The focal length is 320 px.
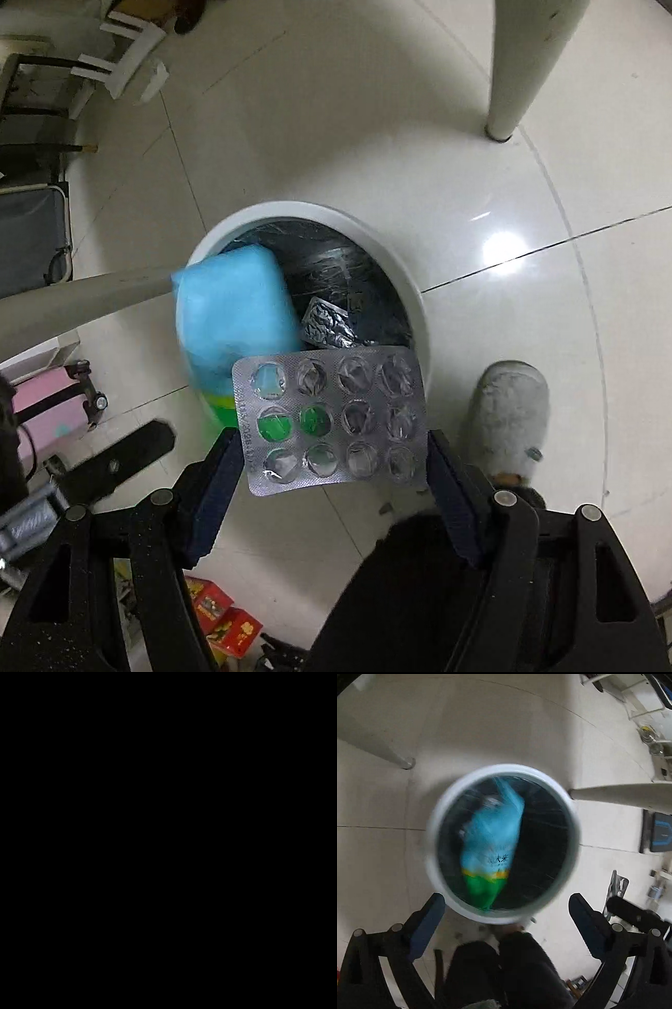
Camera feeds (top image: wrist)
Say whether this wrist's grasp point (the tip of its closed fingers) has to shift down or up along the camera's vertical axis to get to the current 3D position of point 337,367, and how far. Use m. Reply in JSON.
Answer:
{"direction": "up", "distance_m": 0.031}

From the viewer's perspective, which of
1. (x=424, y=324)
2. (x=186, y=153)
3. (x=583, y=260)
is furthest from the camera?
(x=186, y=153)

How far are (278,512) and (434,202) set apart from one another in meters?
0.729

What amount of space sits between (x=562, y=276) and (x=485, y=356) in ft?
0.556

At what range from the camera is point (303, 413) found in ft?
0.396

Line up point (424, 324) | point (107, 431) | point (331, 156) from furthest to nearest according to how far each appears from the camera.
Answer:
point (107, 431), point (331, 156), point (424, 324)

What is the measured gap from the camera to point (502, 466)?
39.1 centimetres

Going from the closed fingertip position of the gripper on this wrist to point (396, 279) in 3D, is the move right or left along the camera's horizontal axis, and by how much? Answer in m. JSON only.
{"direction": "right", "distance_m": 0.044}

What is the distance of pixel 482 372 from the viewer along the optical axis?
44.3 centimetres

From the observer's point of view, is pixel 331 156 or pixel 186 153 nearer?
pixel 331 156

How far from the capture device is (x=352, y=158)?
43.0 cm

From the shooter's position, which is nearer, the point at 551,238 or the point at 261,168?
the point at 551,238

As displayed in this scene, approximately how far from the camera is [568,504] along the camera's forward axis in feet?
1.406

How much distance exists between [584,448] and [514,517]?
20.88 inches

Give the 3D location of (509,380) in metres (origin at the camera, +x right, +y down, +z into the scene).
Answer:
(0.252, 0.063, 0.412)

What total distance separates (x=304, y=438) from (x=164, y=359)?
0.685m

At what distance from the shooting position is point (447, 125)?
0.368 meters

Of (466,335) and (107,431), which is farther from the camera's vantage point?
(107,431)

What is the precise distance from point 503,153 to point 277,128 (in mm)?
359

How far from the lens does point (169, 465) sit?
32.07 inches

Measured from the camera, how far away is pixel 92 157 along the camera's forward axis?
0.659m

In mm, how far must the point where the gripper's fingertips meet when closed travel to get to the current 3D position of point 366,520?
586

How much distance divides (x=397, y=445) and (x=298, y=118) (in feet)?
1.718

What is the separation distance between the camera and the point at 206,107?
0.491 meters

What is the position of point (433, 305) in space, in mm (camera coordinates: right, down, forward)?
(142, -45, 447)

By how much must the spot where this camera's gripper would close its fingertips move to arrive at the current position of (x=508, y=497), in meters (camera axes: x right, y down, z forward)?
(0.050, 0.001, -0.056)

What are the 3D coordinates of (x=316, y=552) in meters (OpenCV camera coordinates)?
(-0.047, 0.557, 0.686)
